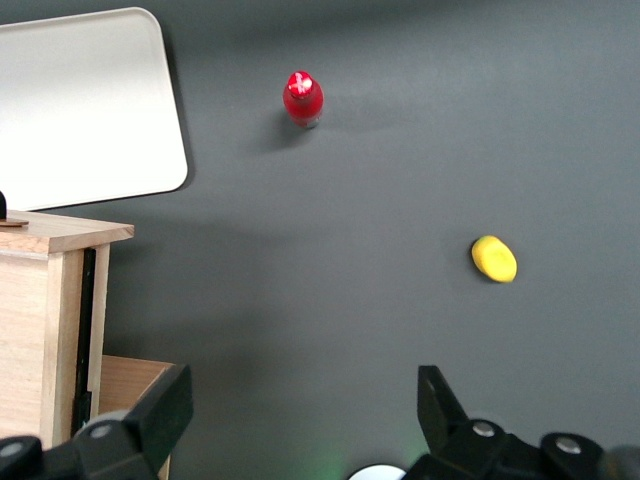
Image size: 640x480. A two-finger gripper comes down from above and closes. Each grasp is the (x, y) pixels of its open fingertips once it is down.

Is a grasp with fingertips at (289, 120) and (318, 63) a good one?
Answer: Yes

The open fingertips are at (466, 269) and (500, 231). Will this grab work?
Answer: Yes

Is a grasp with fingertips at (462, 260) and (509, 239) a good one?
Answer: Yes

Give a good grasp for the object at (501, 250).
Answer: [[481, 281], [494, 231]]

